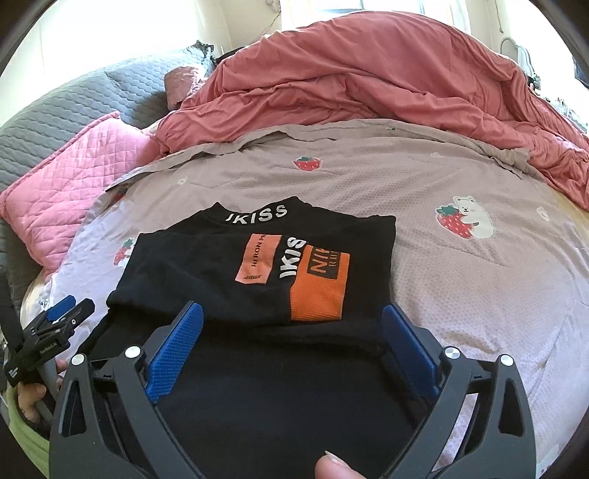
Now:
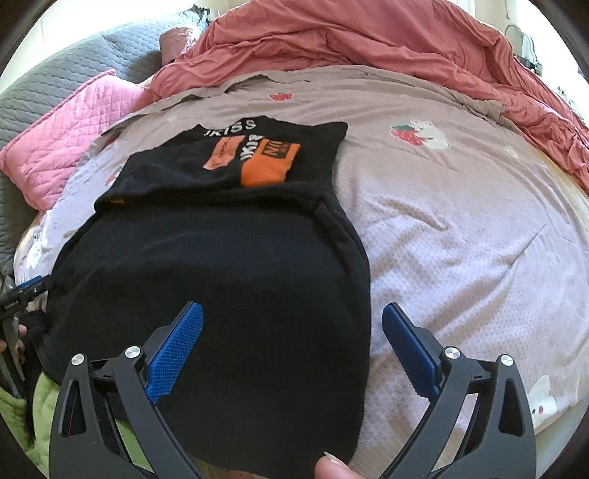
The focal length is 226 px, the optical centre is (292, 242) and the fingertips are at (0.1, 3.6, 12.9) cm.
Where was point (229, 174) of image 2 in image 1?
[272, 303]
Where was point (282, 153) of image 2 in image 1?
[331, 270]
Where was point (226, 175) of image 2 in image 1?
[268, 306]
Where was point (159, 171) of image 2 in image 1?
[180, 280]
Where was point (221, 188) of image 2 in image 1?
[264, 324]
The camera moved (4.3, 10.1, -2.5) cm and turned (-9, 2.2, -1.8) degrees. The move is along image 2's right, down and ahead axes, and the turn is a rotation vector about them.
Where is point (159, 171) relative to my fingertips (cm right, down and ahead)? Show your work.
Match in image 1: (180, 280)
Lens distortion: too large to triangulate
Depth ≈ 26.2 cm
Right of the camera ≈ -18.2 cm
Down from the camera ≈ -9.7 cm
Offset = (right, down, depth) - fingertips = (-18.2, -9.7, 26.2) - (0.1, 3.6, 12.9) = (-18.3, -13.3, 13.3) cm
Would closing now pinch that exact spot? no
